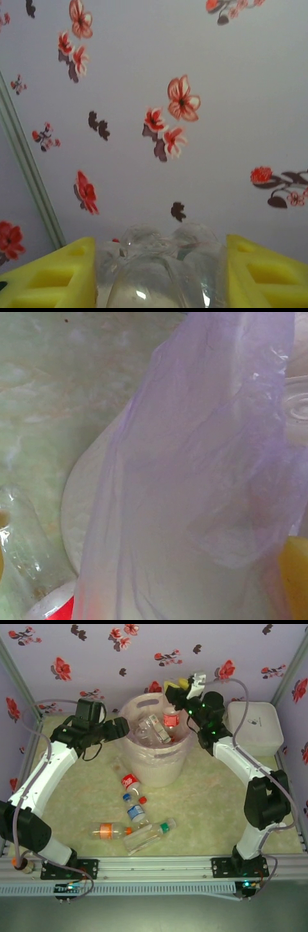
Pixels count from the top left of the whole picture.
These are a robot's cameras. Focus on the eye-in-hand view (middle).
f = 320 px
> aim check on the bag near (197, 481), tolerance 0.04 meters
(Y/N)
Y
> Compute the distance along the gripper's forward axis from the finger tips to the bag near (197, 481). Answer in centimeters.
I'd say 0.8 centimeters.
